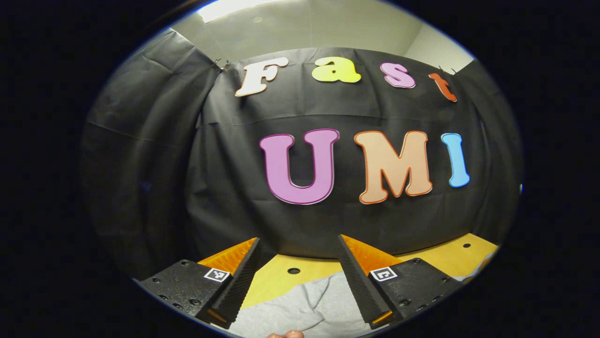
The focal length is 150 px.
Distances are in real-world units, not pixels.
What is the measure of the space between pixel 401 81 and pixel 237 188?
97.5 centimetres

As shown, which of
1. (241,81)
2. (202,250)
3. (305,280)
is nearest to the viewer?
(305,280)

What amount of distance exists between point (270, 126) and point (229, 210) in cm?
44.4

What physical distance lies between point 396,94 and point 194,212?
1.121 metres

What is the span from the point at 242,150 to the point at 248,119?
0.167m

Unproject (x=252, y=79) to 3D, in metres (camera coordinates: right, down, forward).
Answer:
(-0.244, -0.546, 0.617)

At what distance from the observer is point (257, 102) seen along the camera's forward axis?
0.605m

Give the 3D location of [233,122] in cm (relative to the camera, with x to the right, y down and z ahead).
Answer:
(-30.5, -25.6, 61.4)

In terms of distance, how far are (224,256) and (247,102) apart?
2.343ft

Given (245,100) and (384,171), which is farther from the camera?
(245,100)

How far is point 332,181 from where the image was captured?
1.700ft

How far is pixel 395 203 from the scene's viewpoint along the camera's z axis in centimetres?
47.5

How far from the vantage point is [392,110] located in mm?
498

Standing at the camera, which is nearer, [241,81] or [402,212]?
[402,212]

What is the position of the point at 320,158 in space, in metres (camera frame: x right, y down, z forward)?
(0.073, -0.050, 0.521)

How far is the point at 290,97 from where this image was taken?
0.584 metres

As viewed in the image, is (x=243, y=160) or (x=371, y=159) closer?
(x=371, y=159)

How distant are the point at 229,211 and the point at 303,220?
1.074ft

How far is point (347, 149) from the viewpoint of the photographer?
52.3 centimetres

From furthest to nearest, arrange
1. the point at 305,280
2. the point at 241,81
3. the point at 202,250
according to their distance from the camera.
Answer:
the point at 241,81 → the point at 202,250 → the point at 305,280

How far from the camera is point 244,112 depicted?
61.4 cm

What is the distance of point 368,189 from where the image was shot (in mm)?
501

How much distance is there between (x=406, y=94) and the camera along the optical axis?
480mm
